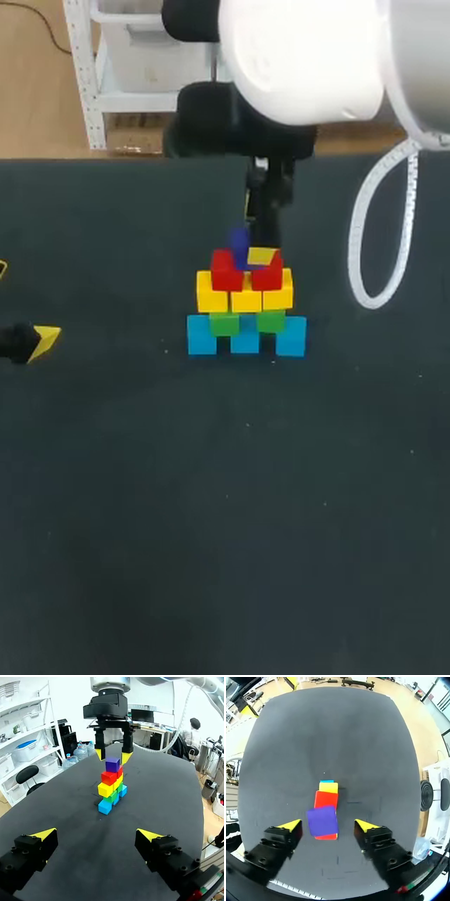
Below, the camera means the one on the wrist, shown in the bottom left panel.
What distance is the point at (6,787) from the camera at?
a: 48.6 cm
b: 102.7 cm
b
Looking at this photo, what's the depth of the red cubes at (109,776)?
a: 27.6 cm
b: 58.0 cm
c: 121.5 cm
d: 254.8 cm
a
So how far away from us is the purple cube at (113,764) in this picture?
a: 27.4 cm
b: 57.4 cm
a
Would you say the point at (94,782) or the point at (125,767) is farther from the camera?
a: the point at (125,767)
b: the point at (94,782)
a
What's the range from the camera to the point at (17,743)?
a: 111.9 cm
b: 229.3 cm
a
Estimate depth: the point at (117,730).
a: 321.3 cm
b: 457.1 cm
a
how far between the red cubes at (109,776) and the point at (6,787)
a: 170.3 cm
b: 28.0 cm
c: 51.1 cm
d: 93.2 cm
a
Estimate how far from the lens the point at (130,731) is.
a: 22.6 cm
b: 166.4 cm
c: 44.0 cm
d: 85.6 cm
a
